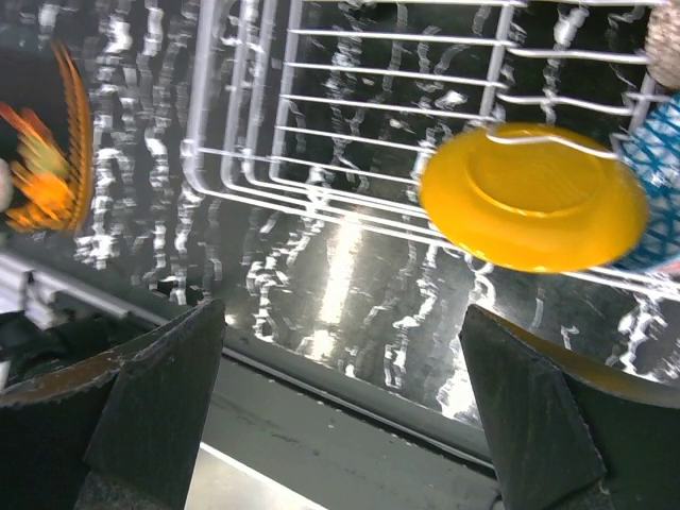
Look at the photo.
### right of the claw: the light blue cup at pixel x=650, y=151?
yes

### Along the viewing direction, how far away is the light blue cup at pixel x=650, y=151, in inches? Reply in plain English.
From the look of it, the light blue cup at pixel x=650, y=151 is 11.2 inches from the camera.

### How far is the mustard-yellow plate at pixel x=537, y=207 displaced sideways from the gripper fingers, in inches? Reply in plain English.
Measured left/right from the fingertips, the mustard-yellow plate at pixel x=537, y=207 sits 4.8 inches to the right.

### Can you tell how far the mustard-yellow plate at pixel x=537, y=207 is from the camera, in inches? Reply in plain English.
The camera is separated from the mustard-yellow plate at pixel x=537, y=207 by 10.1 inches.

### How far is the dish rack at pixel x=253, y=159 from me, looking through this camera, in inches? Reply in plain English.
The z-distance from the camera to the dish rack at pixel x=253, y=159 is 17.6 inches.

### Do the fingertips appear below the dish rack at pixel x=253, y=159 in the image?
Yes.

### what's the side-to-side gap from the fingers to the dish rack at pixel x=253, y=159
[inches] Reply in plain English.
The left-right offset of the dish rack at pixel x=253, y=159 with respect to the end effector is 3.7 inches to the left.

